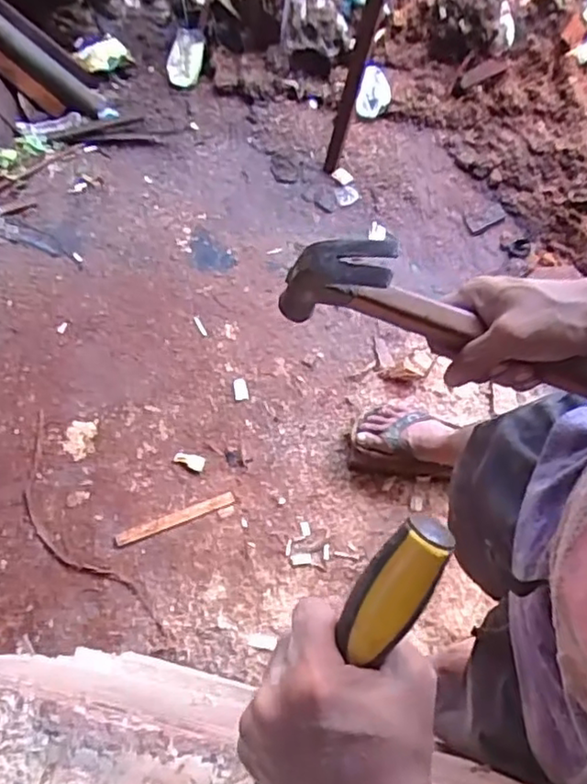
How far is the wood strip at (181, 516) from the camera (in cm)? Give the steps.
Edge pixels: (114, 542), (234, 497)
Physical size: about 25.8 cm
Apparent size = sqrt((234 - 114)^2 + (542 - 497)^2) = 128 px
Focal length: about 630 px
Distance from the camera = focal length * physical size / apparent size = 630 * 25.8 / 128 = 127.0 cm
